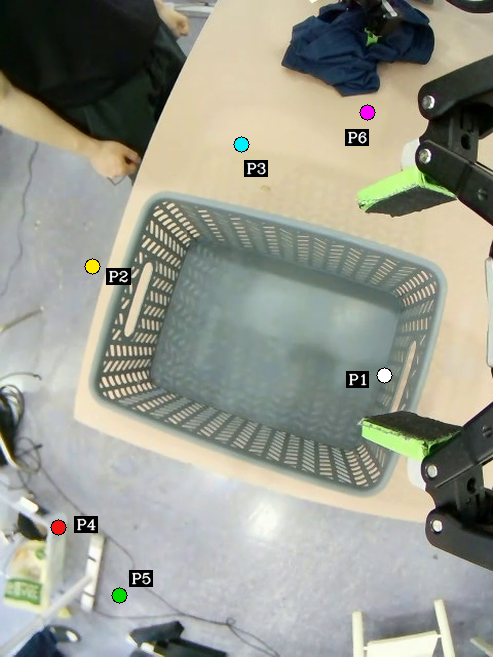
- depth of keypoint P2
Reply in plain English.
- The distance from the camera to keypoint P2 is 1446mm.
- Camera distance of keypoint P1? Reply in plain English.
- Looking through the camera, keypoint P1 is about 424mm away.
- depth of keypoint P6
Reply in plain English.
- Keypoint P6 has a depth from the camera of 452mm.
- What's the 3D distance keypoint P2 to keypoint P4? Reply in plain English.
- As the crow flies, keypoint P2 to keypoint P4 is 1168mm.
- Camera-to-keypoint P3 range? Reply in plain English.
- In this image, the depth of keypoint P3 is roughly 474mm.
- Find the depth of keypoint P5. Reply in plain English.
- The z-distance from the camera to keypoint P5 is 1351mm.
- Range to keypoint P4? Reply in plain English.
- Keypoint P4 appears at a camera distance of 1333mm.
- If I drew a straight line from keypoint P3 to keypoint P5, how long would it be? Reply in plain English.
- As the crow flies, keypoint P3 to keypoint P5 is 1858mm.
